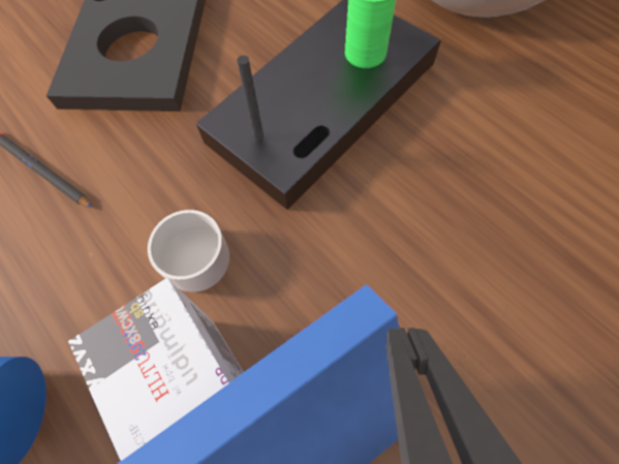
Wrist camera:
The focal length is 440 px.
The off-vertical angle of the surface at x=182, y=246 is 90 degrees.
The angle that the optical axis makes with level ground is 67 degrees.
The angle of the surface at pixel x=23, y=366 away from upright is 0 degrees.
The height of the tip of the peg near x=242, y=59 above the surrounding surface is 67 millimeters.
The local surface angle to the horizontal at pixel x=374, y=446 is 66 degrees.
